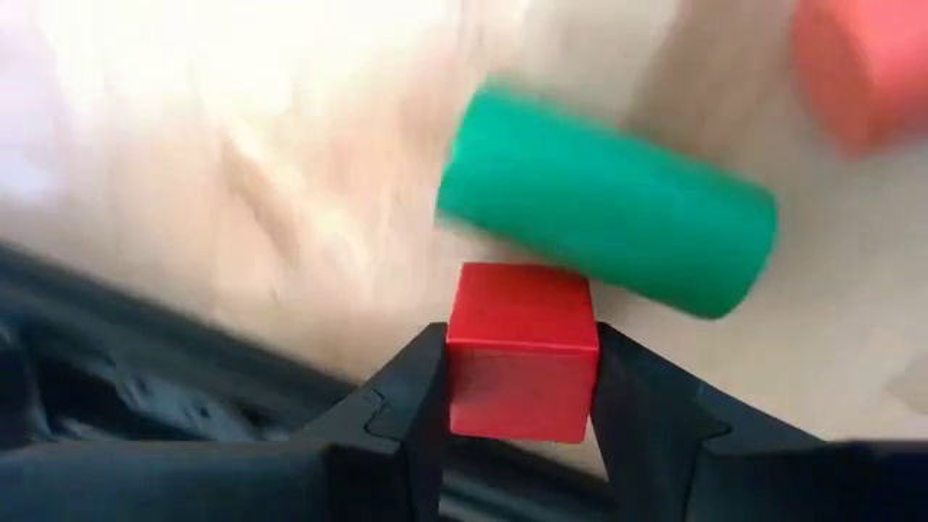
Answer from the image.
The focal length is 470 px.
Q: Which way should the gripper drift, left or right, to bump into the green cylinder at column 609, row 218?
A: right
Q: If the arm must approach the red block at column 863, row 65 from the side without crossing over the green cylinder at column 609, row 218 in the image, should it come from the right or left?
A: right
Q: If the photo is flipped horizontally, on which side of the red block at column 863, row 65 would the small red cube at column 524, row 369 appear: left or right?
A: right
